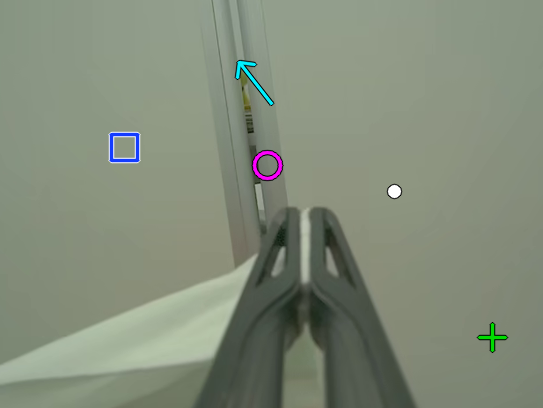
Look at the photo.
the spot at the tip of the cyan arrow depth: 56.9 centimetres.
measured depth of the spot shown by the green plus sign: 49.2 centimetres.
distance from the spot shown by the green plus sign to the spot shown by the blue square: 52.8 centimetres.
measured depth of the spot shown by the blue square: 60.3 centimetres.
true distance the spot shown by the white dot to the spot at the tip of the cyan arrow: 26.1 centimetres.
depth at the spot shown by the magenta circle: 56.3 centimetres.
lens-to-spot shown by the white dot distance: 52.4 centimetres.
